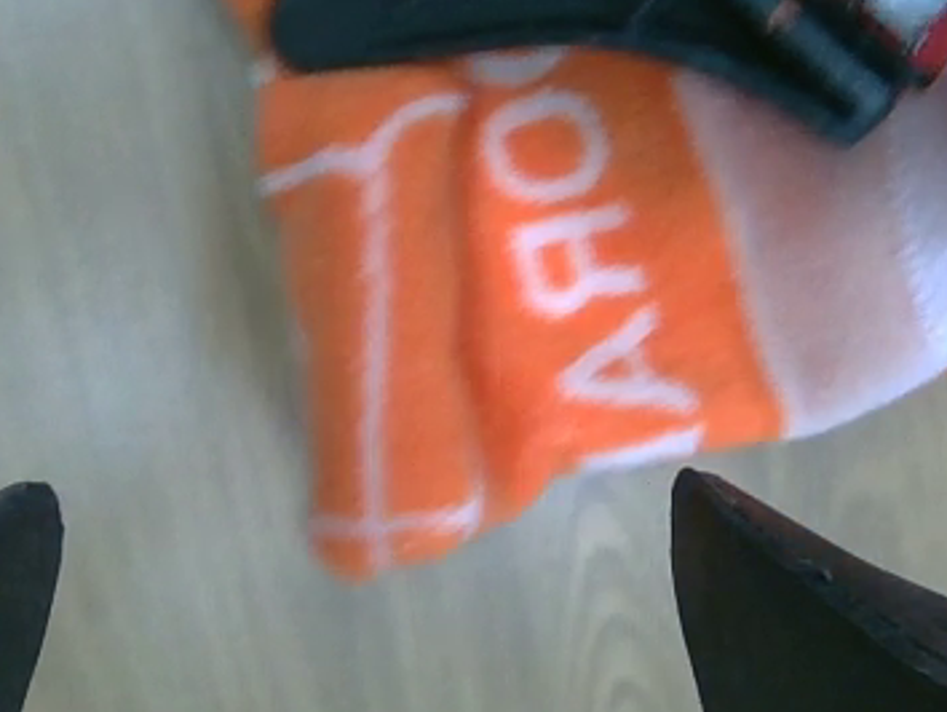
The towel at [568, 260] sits 4 inches from the gripper's fingertips.
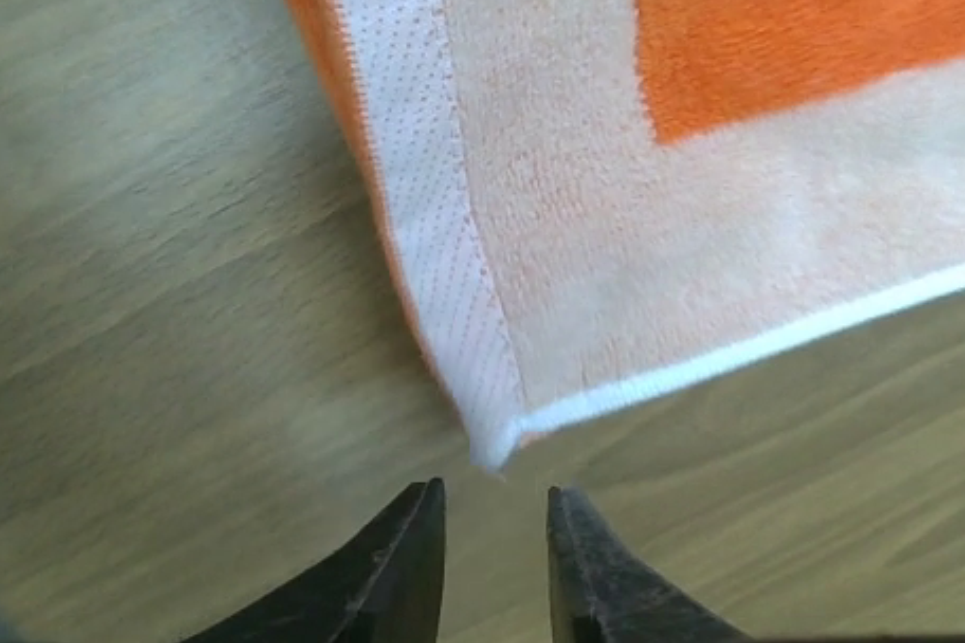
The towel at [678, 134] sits 3 inches from the gripper's fingertips.
